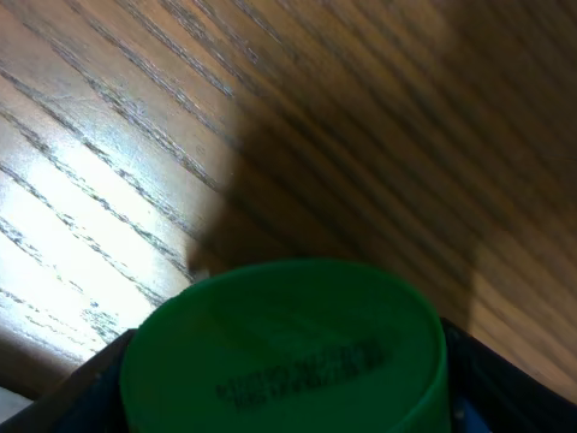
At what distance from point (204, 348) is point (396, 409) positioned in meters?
0.039

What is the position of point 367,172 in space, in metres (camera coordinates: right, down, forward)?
(0.021, -0.012, 0.106)

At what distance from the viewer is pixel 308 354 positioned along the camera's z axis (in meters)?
0.080

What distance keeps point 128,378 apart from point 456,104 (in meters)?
0.100

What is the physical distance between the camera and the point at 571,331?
131 millimetres

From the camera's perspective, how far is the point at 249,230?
0.110 metres

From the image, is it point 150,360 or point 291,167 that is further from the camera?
point 291,167

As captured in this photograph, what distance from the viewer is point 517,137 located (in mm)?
105

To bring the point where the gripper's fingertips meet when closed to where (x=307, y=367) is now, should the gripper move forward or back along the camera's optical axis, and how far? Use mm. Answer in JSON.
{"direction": "back", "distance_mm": 17}

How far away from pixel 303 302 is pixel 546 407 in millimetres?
49

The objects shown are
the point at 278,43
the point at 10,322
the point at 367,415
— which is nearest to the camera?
the point at 367,415

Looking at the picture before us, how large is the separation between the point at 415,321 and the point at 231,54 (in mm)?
74

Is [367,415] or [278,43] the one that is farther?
[278,43]

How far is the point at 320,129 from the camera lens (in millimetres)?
101

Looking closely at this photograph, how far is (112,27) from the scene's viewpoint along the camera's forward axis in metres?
0.088

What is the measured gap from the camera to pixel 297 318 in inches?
3.44

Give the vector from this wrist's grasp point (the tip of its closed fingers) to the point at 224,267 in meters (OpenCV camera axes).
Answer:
(-0.016, -0.020, 0.018)

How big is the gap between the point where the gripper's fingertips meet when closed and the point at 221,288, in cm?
2.2

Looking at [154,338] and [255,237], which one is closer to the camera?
[154,338]

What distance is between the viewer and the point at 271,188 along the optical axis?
0.106 m

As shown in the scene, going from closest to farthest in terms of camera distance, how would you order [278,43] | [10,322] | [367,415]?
[367,415]
[278,43]
[10,322]

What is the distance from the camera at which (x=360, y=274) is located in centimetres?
9.6

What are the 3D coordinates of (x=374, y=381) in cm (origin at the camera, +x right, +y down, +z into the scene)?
(1.6, 3.1, 7.3)

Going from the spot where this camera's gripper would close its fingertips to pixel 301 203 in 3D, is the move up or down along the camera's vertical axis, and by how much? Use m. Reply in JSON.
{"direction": "up", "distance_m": 0.038}

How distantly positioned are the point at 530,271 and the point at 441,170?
0.046 metres

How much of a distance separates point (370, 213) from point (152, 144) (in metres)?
0.062

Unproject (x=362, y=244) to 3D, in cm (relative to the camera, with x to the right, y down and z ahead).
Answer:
(2.1, 0.8, 11.4)
